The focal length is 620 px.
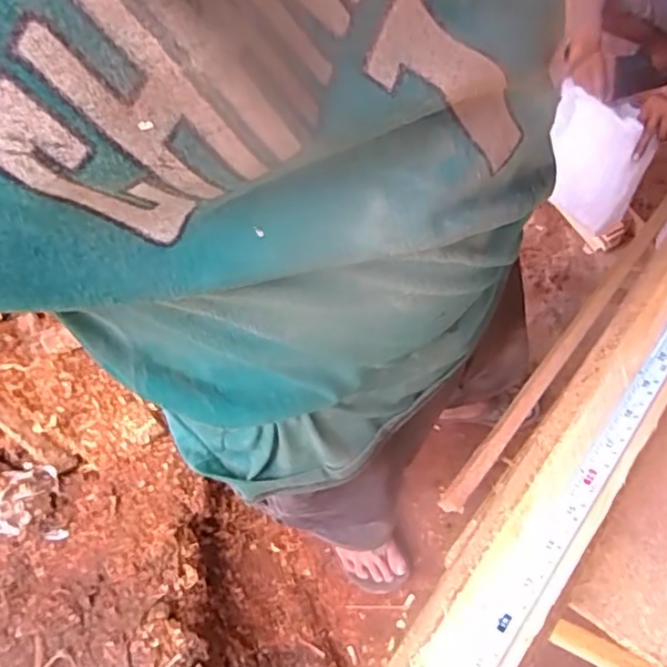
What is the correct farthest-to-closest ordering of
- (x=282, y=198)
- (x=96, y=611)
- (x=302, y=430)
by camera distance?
(x=96, y=611)
(x=302, y=430)
(x=282, y=198)

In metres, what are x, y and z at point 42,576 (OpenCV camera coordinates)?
(-0.434, 0.371, 0.966)

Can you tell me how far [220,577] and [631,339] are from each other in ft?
2.920

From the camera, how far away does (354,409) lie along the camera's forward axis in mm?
441

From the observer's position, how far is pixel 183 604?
3.136 ft

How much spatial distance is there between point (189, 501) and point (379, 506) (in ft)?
1.945

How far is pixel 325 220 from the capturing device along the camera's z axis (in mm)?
262

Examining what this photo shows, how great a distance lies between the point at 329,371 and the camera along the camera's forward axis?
33.9 cm

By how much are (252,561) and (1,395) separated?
0.545m

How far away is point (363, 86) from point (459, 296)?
0.444 feet

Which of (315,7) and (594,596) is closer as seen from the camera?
(315,7)

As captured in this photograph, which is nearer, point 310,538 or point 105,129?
point 105,129

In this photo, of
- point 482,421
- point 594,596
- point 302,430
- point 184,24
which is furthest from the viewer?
point 482,421

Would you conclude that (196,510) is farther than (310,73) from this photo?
Yes

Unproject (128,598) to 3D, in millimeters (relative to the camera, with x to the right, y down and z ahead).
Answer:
(-303, 401, 941)

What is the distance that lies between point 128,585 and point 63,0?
94.8 centimetres

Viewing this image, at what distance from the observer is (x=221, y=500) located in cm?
113.7

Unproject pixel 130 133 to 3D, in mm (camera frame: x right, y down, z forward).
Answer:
(-55, -55, 191)

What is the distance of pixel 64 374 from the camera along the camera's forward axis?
1.234 meters

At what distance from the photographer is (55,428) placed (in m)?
1.143

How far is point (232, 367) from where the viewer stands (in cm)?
32.9

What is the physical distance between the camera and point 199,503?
42.86 inches

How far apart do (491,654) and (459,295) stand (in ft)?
0.637
